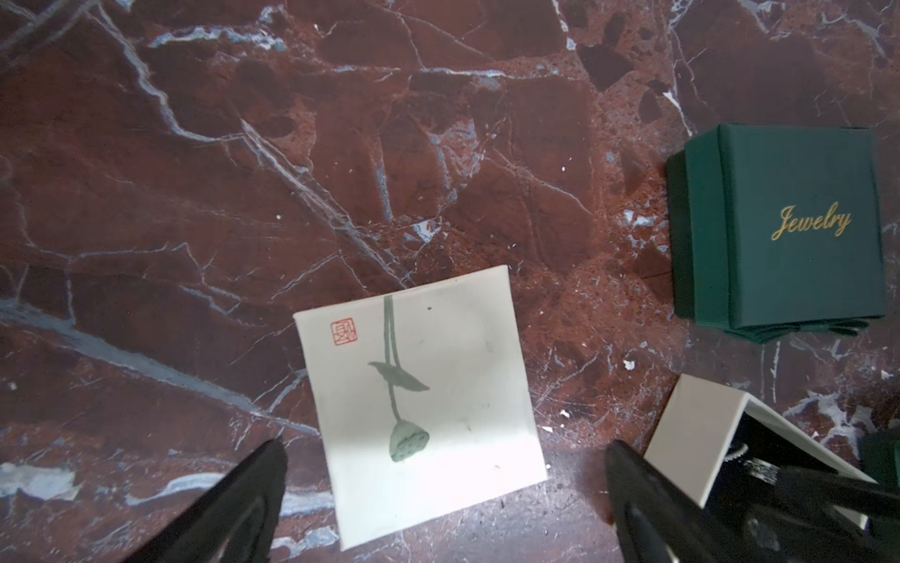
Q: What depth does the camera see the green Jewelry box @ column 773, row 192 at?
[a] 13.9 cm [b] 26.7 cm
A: a
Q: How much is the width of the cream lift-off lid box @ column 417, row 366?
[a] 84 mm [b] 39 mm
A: a
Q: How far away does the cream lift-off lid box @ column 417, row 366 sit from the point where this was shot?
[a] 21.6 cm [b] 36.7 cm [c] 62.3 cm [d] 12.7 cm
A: d
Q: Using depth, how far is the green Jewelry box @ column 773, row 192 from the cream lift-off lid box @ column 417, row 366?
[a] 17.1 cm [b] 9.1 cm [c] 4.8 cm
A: a
